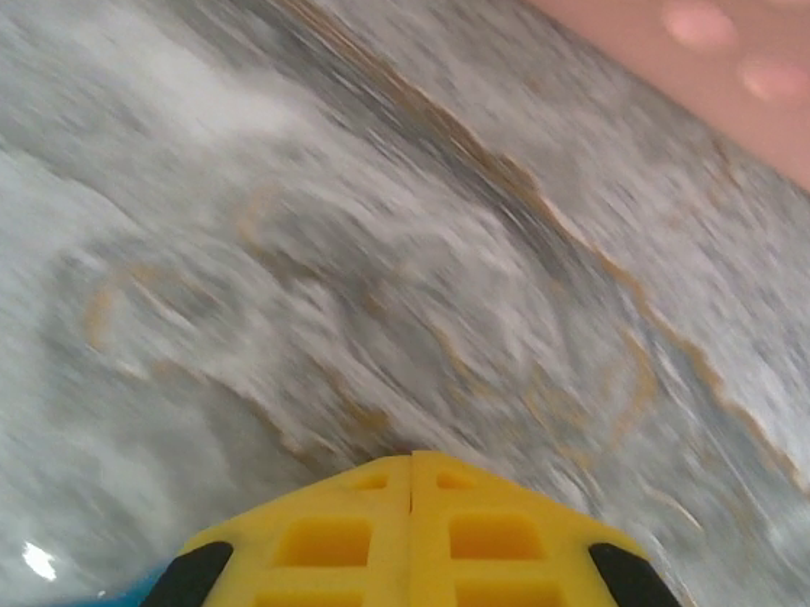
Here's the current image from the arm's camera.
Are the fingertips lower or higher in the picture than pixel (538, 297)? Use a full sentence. The fingertips are lower in the picture.
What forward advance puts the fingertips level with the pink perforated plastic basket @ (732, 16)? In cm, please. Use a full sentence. The forward distance from the fingertips along the approach axis to the pink perforated plastic basket is 1.2 cm.
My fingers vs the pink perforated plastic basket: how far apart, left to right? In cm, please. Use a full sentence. Taken left-right from the claw, the pink perforated plastic basket is located 4.2 cm right.
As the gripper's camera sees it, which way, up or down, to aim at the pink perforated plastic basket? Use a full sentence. In image space, the end effector points at the pink perforated plastic basket after moving up.
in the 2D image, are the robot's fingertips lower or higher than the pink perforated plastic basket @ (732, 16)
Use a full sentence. The robot's fingertips are lower in the 2D image.
